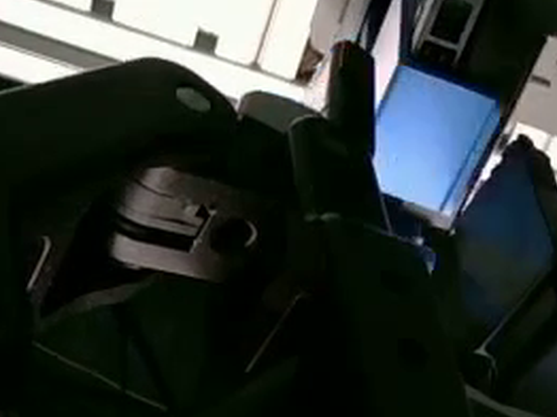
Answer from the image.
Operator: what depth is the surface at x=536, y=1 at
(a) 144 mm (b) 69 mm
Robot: (a) 144 mm
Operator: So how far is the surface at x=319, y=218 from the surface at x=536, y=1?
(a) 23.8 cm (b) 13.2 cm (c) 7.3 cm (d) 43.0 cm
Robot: (c) 7.3 cm
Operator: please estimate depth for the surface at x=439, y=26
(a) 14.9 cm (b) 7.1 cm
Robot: (a) 14.9 cm
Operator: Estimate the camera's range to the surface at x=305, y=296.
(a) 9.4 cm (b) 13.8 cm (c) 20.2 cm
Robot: (a) 9.4 cm
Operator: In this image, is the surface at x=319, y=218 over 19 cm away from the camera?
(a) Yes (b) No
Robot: (b) No
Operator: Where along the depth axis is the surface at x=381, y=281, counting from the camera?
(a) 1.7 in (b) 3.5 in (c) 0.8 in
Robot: (b) 3.5 in
